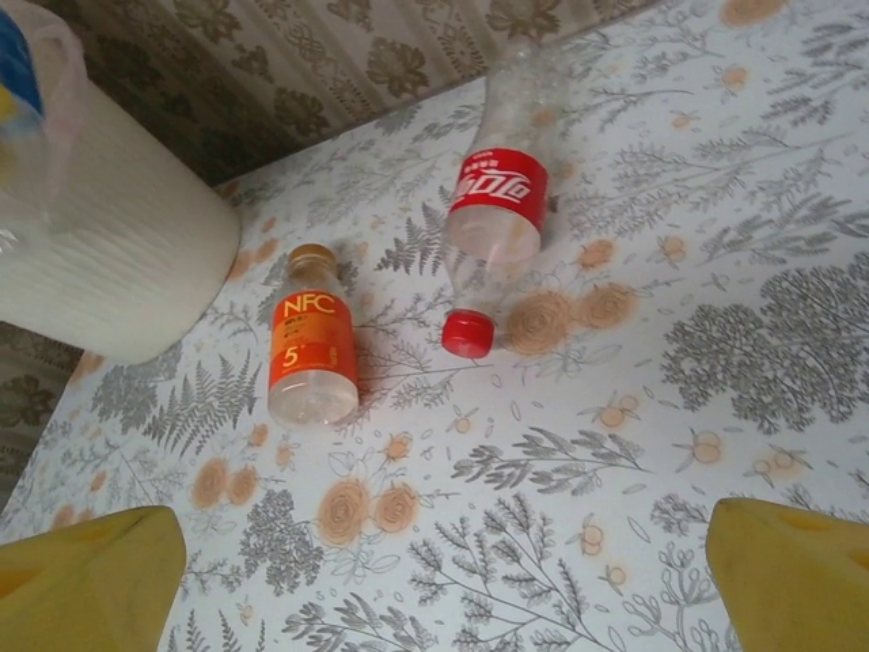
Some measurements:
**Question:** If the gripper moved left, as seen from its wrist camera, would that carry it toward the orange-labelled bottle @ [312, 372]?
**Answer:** Yes

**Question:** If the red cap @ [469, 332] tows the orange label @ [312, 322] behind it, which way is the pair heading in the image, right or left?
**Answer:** Right

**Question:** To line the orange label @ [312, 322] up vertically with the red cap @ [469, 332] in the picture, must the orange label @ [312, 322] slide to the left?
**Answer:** No

